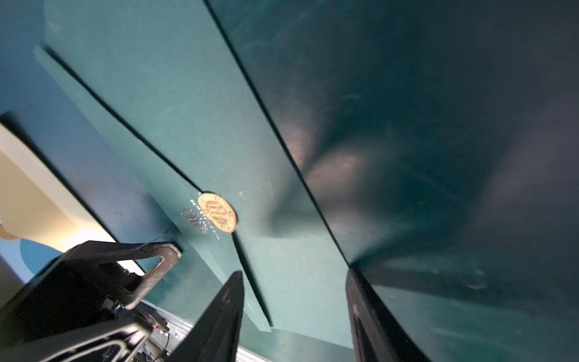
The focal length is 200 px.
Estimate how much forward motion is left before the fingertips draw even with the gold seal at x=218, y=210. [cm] 2.8cm.
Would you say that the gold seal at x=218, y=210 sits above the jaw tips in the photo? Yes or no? Yes.
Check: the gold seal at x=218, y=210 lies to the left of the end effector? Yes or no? Yes.
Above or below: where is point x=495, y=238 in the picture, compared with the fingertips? Above.
